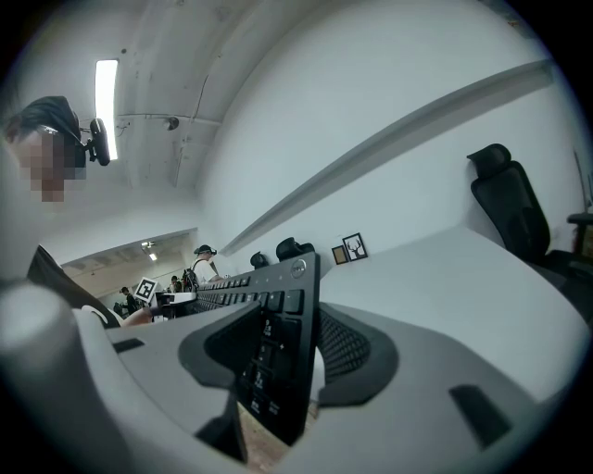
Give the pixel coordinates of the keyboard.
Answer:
[277,315]

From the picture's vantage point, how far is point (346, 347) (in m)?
0.063
